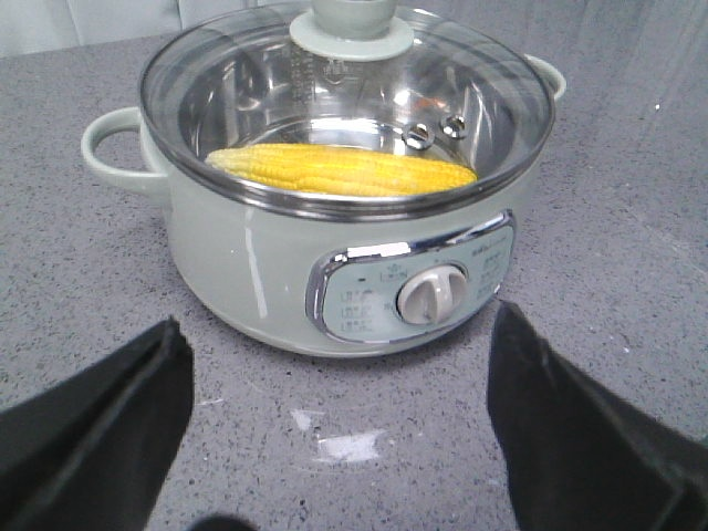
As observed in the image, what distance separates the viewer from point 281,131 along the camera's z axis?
0.418m

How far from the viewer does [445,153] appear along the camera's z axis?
393mm

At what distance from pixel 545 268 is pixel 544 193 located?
9.2cm

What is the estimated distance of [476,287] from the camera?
298 mm

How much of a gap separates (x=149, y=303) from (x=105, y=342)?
0.038 metres

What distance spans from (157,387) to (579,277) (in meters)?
0.369

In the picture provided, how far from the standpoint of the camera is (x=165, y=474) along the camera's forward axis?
9.7 centimetres

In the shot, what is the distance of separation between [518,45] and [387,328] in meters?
0.515

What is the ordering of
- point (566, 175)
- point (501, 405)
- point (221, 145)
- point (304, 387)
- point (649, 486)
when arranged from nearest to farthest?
point (649, 486) < point (501, 405) < point (304, 387) < point (221, 145) < point (566, 175)

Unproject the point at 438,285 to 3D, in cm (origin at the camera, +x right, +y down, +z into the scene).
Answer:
(4.2, 2.3, 27.2)

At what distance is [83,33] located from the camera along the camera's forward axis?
0.630 metres

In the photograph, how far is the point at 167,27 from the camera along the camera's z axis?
0.660 metres

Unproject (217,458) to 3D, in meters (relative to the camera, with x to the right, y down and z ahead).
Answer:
(-0.076, 0.119, 0.300)

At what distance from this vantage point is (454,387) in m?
0.335

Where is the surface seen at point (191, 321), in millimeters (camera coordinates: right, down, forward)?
(-109, 54, 364)

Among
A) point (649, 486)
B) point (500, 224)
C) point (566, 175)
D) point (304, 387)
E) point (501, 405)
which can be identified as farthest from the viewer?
point (566, 175)

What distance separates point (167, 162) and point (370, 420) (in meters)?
0.183

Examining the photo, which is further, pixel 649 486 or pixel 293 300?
pixel 293 300

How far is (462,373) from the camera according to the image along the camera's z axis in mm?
342

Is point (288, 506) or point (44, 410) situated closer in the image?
point (44, 410)

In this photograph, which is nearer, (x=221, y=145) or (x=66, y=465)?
(x=66, y=465)

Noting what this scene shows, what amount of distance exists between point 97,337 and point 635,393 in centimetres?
34.0

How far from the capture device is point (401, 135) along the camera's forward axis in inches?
16.58
